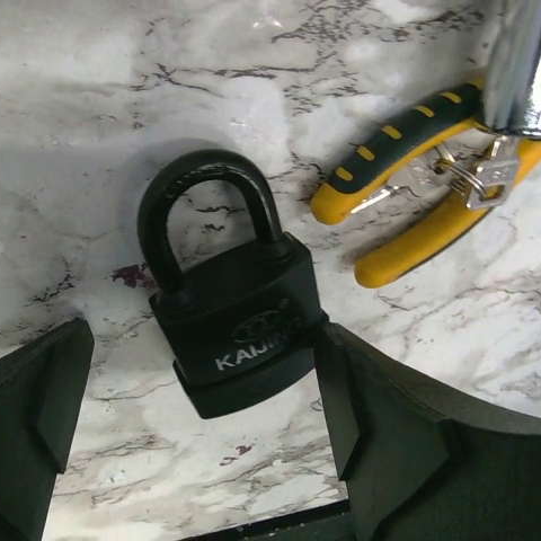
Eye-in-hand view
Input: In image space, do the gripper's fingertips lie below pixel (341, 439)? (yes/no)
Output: No
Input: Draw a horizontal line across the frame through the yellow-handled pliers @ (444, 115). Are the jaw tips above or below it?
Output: Below
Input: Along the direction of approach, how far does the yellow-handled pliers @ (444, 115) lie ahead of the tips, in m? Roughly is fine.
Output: 0.04 metres
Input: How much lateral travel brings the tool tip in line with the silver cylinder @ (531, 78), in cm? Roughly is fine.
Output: 8 centimetres to the right
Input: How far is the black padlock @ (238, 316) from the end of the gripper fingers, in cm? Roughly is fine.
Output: 2 centimetres
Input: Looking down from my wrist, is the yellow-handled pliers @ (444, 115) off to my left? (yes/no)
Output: No
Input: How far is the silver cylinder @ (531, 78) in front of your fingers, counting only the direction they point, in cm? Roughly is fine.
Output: 3 centimetres
